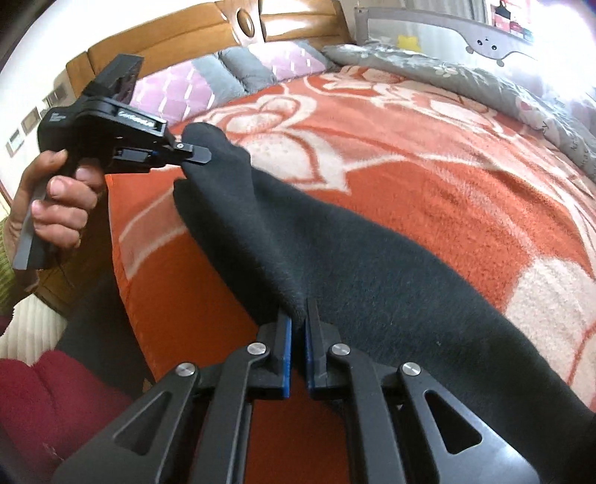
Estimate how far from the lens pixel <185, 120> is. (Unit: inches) 28.0
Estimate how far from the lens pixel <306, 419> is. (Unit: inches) 5.3
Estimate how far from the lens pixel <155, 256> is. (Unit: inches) 10.3
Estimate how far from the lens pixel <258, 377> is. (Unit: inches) 2.6
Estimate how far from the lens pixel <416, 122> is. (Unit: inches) 16.5
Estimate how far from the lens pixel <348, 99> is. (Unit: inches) 22.2
